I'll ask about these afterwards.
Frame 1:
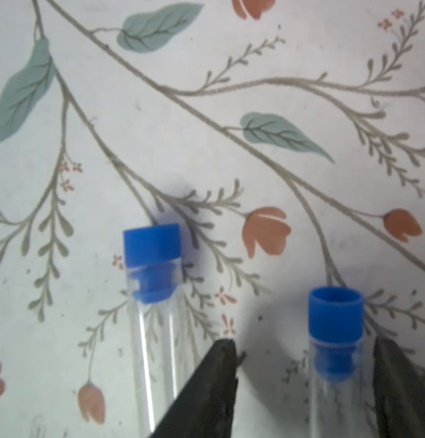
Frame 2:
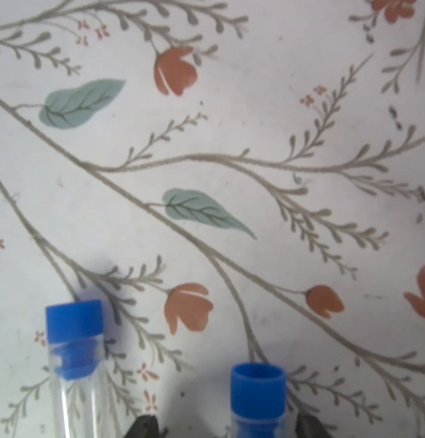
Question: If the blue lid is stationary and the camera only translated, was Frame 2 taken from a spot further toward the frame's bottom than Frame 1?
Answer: No.

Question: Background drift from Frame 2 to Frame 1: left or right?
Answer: Right.

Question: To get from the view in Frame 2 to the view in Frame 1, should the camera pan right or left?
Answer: Left.

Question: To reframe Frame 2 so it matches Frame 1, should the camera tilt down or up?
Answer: Down.

